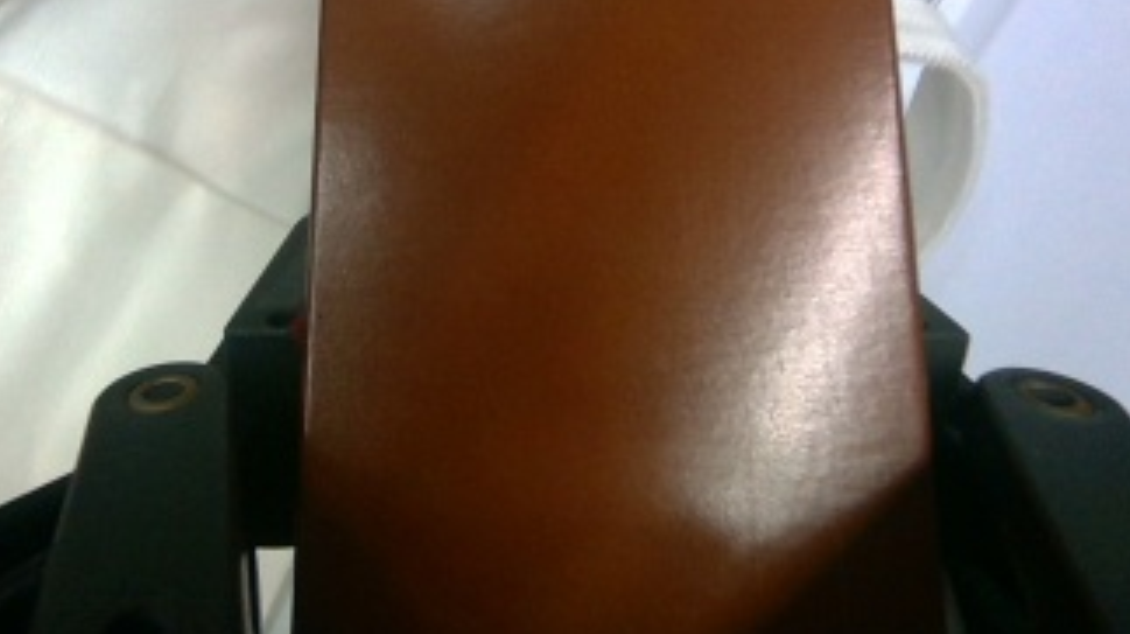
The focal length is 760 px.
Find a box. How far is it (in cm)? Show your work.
Pixel: (603, 218)
Endpoints: (316, 234), (911, 234)
Apparent span = 911 - 316 = 595 px
Actual span: about 5.7 cm
Depth = focal length * actual span / apparent span = 760 * 5.7 / 595 = 7.3 cm
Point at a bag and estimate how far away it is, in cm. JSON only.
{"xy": [43, 236], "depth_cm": 22.5}
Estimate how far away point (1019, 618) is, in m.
0.061
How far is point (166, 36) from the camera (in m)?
0.241
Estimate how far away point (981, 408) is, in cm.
7.0
